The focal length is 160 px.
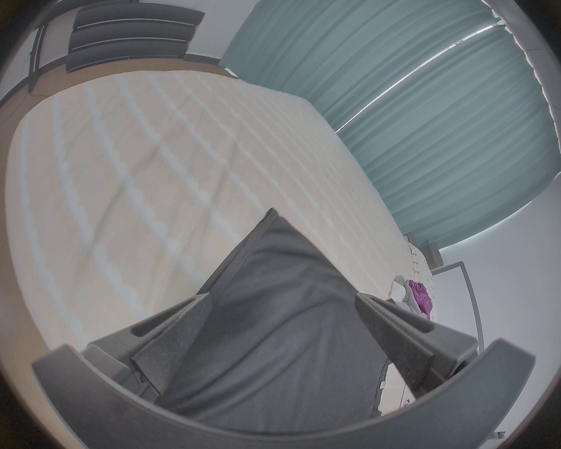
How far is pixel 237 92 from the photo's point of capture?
0.413m

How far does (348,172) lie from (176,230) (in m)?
0.782

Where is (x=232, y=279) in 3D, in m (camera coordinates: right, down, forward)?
(-0.065, 0.074, 0.199)

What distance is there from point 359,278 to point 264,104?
2.197ft

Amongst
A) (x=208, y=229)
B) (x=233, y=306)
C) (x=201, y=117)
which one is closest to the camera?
(x=233, y=306)

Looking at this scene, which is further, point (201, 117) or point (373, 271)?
point (373, 271)

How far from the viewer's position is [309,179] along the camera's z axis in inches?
17.28

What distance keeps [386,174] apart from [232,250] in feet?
4.999

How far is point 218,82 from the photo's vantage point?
1.222 feet

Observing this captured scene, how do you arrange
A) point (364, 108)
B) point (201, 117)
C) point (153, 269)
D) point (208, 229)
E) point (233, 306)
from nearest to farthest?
point (153, 269) → point (233, 306) → point (208, 229) → point (201, 117) → point (364, 108)

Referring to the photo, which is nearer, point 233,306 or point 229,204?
point 233,306

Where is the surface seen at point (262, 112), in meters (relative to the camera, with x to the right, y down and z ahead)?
(-0.063, -0.373, 0.448)

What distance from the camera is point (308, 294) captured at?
26.4 cm

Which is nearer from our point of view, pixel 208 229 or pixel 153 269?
pixel 153 269

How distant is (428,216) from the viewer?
121.9 cm

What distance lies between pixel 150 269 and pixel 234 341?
0.133 m

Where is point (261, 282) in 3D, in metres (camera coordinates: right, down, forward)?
(-0.028, 0.085, 0.221)

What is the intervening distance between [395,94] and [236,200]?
151.4cm

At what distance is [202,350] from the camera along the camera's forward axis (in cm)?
13.9

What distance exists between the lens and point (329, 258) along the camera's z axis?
35.3cm

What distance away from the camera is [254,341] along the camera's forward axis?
0.178 metres

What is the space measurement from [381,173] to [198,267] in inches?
61.49

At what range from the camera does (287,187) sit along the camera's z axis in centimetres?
35.8
